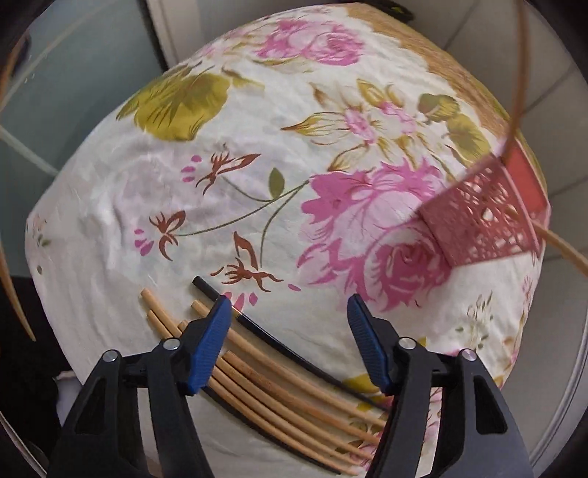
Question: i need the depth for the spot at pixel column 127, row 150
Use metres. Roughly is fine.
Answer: Looks like 0.16 m.

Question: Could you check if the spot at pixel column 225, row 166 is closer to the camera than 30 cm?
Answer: yes

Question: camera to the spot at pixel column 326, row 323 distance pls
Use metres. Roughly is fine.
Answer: 0.15 m.

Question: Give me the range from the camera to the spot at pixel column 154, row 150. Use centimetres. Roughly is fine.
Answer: I'd estimate 16 cm.

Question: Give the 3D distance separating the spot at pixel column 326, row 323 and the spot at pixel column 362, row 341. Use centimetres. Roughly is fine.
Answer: That's roughly 6 cm.

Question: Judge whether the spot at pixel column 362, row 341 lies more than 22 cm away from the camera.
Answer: no

